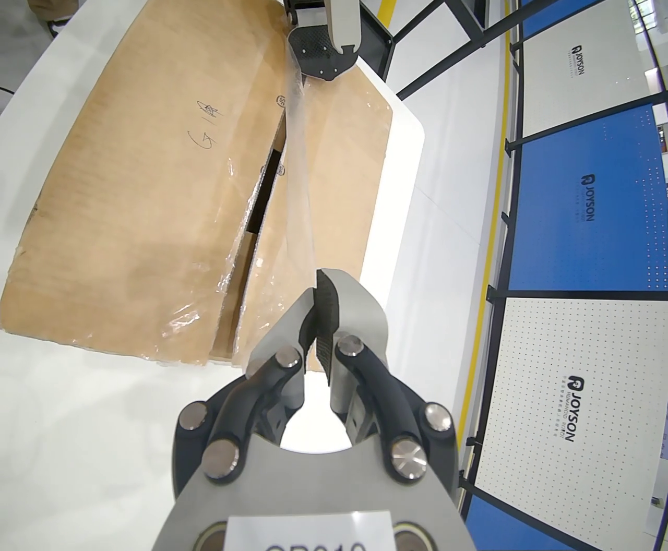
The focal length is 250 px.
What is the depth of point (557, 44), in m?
1.961
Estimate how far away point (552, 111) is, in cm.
193.7
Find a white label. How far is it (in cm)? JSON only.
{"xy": [353, 530], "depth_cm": 4.9}
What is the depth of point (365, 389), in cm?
7.3
